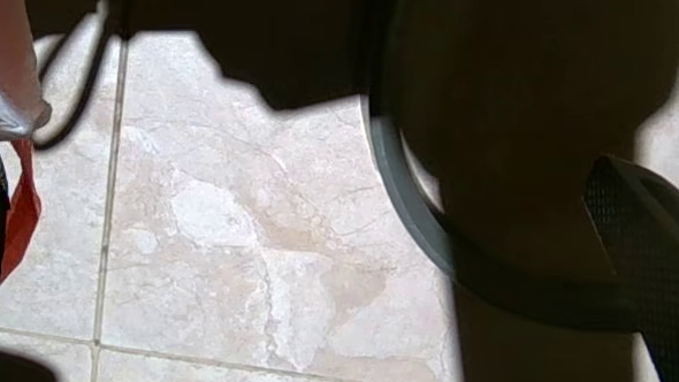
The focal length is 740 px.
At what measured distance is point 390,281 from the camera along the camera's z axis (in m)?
0.363

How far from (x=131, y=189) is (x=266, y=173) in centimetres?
6.1

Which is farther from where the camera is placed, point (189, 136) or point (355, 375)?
point (355, 375)

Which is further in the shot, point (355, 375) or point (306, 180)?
point (355, 375)

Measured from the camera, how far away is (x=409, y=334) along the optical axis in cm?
38.0

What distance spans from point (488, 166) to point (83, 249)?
0.622ft

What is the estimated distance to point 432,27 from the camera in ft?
0.988

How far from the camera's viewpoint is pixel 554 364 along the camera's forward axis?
399 mm

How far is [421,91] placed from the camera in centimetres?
31.4

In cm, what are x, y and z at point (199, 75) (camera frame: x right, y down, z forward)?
(-5.9, -4.8, 30.2)

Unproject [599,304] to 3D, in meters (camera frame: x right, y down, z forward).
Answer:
(0.124, 0.055, 0.373)

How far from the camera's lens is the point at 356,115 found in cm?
31.7

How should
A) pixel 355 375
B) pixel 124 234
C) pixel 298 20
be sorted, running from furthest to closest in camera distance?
1. pixel 355 375
2. pixel 124 234
3. pixel 298 20

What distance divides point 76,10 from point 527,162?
0.202 meters

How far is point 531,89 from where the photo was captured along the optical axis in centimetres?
31.9

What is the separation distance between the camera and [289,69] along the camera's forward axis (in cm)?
30.4

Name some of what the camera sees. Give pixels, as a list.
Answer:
- hoop [435, 238]

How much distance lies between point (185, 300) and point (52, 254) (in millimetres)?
68
